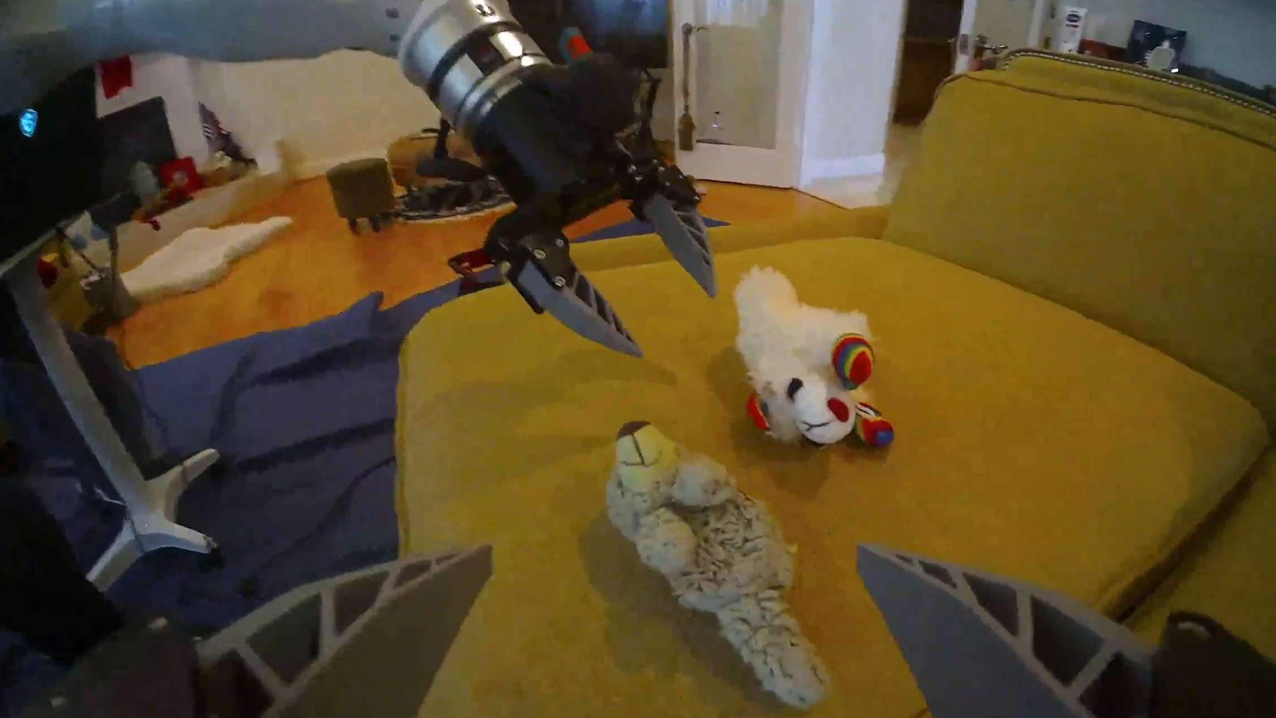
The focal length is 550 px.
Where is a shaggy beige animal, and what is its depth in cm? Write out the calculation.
Location: (712, 539)
Edges: (616, 448), (803, 636)
Span in pixels = sqrt((803 - 616)^2 + (636 - 448)^2) = 265 px
Actual span: about 12.0 cm
Distance from the camera = focal length * actual span / span in pixels = 550 * 12.0 / 265 = 24.9 cm
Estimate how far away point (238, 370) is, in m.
1.704
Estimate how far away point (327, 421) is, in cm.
147.9
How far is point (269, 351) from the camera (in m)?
1.785
